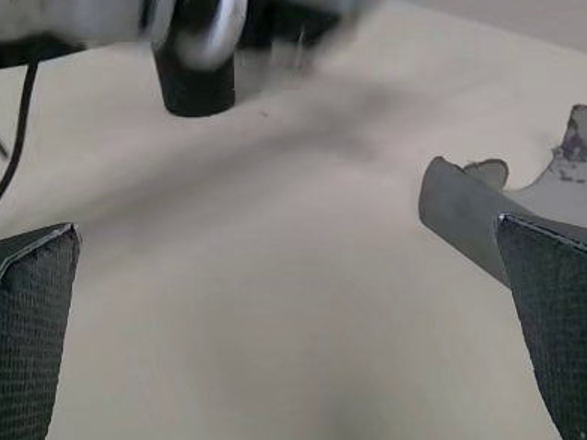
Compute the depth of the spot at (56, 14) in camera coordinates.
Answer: About 25.1 cm.
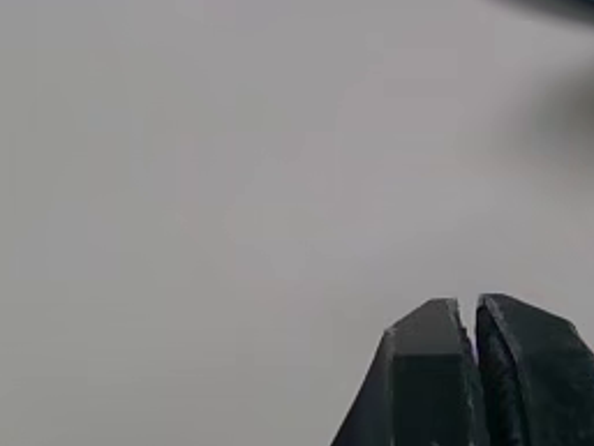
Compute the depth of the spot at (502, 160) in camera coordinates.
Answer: About 29.5 cm.
